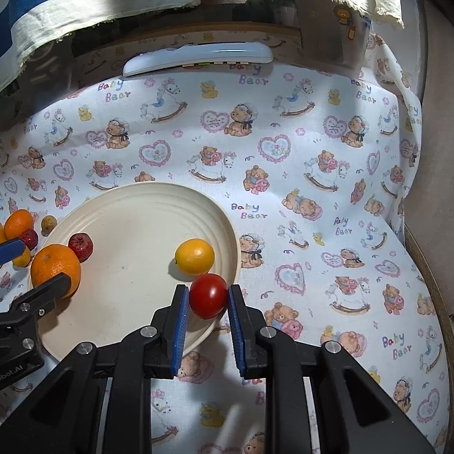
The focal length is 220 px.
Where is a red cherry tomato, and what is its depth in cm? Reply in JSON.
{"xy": [208, 289], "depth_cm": 11.7}
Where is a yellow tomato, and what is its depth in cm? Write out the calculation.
Position in the image: (195, 256)
Edge pixels: (174, 256), (214, 256)
Size in the image = 214 − 174 = 40 px
Actual size ≈ 3.0 cm
Depth = focal length × actual size ÷ size in the image = 220 × 3.0 ÷ 40 = 16.5 cm
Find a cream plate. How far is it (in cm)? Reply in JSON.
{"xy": [137, 224], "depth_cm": 20.8}
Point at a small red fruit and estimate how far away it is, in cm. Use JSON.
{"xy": [80, 243], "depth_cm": 17.7}
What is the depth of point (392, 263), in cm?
17.8
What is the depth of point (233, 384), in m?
0.12
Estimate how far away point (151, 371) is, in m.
0.06
